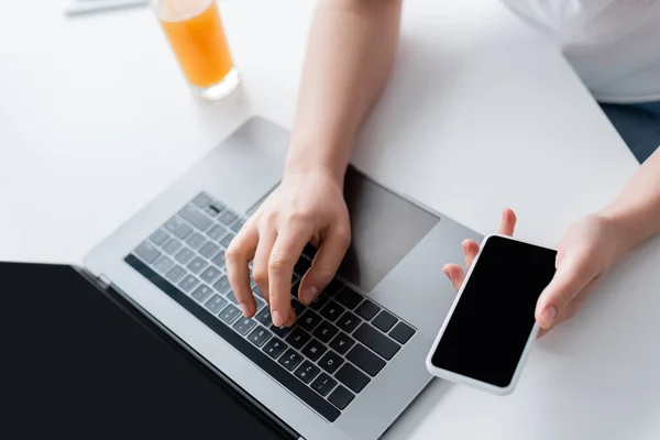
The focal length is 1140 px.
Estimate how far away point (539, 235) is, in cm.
109.4
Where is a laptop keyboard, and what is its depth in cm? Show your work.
Location: (283, 351)
Opposite edges: (151, 234), (375, 375)
Apparent size = √((375 − 151)² + (375 − 234)²) = 265 px
Physical size ≈ 25.0 cm
Distance = focal length × physical size / apparent size = 1140 × 25.0 / 265 = 107.5 cm
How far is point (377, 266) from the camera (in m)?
1.104
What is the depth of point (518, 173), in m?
1.140
